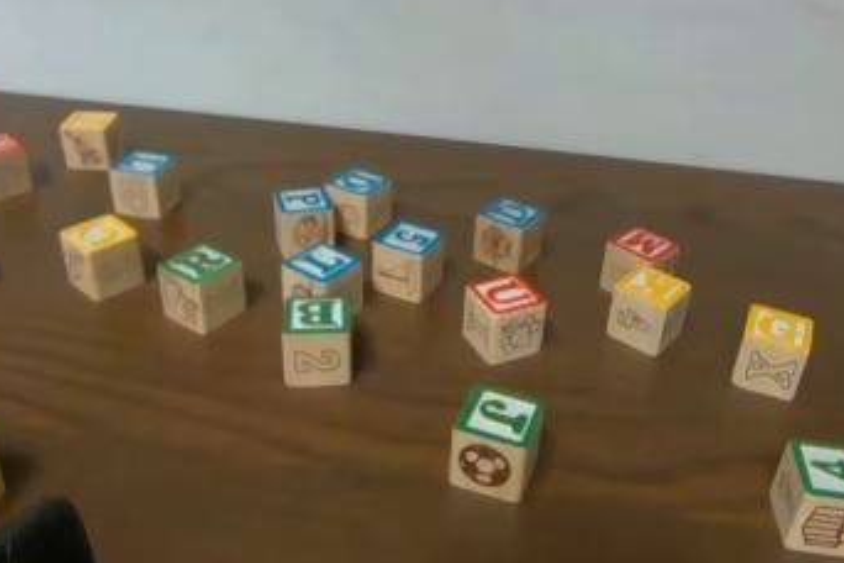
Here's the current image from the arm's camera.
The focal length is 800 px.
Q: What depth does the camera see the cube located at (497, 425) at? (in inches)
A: 12.3 inches
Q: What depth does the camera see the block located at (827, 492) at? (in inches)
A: 11.6 inches
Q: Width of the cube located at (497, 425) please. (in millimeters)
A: 33 millimeters
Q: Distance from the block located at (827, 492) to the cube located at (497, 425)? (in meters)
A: 0.125 meters
